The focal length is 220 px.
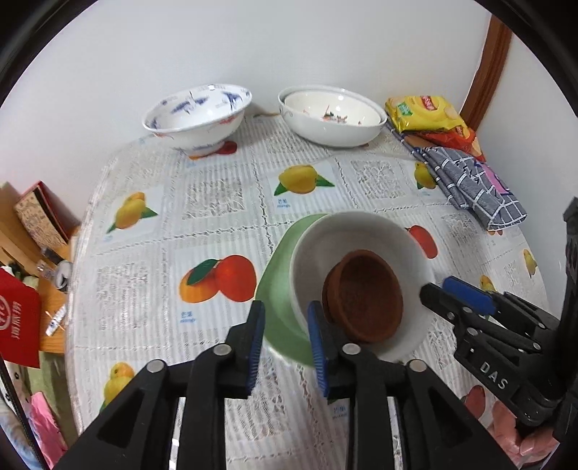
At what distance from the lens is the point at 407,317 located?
0.518 feet

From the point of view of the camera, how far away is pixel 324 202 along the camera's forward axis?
281 mm

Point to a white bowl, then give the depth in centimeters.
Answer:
[361, 231], 18.3 centimeters

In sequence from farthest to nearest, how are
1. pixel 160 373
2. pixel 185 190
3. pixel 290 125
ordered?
pixel 290 125 → pixel 185 190 → pixel 160 373

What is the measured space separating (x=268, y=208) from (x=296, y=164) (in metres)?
0.099

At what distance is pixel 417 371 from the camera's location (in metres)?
0.062

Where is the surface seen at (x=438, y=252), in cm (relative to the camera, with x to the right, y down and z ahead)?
(21.1, 0.2, 25.5)

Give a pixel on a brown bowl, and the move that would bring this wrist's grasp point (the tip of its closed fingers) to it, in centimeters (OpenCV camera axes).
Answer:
(365, 297), offset (6.1, 0.0, 3.0)

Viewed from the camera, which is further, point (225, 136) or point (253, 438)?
point (225, 136)

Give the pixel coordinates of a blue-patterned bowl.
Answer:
[197,118]

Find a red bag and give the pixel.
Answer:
(18,325)

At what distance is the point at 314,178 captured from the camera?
0.294 metres

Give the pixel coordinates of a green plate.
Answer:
(278,278)

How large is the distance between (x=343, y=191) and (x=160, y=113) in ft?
1.111

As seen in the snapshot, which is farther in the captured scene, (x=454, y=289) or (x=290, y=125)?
(x=290, y=125)

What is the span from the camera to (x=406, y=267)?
0.570 feet

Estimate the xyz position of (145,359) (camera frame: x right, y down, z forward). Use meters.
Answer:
(-0.141, 0.109, 0.171)

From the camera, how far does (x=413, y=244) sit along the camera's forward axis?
169 millimetres

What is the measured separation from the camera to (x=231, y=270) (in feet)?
0.745

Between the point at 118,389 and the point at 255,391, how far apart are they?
0.151 meters

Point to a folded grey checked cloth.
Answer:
[473, 184]

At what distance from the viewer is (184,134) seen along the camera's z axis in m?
0.243

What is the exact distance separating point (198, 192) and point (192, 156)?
0.310ft
